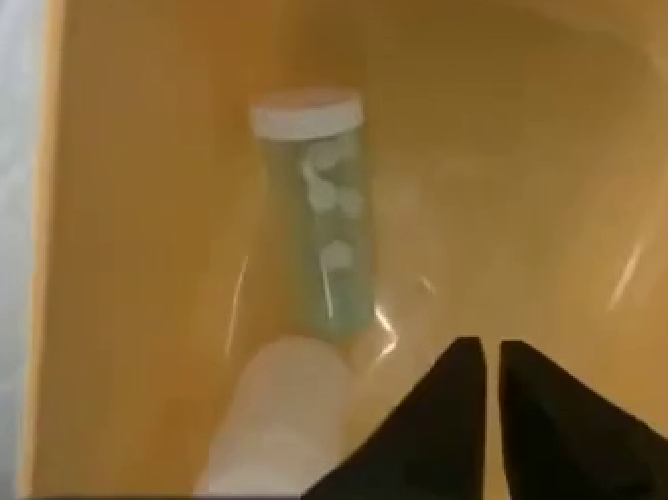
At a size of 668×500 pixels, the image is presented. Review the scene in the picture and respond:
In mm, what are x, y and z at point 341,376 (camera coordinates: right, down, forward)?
(3, 38, 193)

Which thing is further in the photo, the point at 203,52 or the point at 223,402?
the point at 223,402

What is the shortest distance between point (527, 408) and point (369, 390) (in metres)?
0.13

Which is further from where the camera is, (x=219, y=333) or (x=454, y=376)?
(x=219, y=333)

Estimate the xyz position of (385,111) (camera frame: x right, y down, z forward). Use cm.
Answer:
(1.4, -3.8, 17.4)

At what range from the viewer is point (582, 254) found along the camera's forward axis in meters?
0.18

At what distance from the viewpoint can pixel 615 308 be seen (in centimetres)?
18.9

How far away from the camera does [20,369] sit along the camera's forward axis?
225mm

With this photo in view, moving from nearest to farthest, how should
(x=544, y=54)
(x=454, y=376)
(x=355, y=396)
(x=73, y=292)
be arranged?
1. (x=454, y=376)
2. (x=73, y=292)
3. (x=544, y=54)
4. (x=355, y=396)

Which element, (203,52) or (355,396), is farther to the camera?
(355,396)

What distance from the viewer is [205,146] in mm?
166

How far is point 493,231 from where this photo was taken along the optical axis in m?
0.18

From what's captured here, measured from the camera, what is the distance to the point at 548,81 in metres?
0.17

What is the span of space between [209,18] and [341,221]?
0.06m

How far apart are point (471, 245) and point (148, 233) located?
90 millimetres

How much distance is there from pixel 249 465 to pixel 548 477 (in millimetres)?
98

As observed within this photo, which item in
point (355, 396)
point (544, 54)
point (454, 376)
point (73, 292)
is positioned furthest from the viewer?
point (355, 396)

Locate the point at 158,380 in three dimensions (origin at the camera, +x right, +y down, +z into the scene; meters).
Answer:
(-0.046, 0.035, 0.178)

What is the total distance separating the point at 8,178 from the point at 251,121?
0.238 ft

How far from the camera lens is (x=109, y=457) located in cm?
16.1

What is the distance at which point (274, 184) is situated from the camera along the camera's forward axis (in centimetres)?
17.4

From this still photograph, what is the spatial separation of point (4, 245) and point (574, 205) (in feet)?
0.56

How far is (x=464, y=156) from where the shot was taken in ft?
0.58
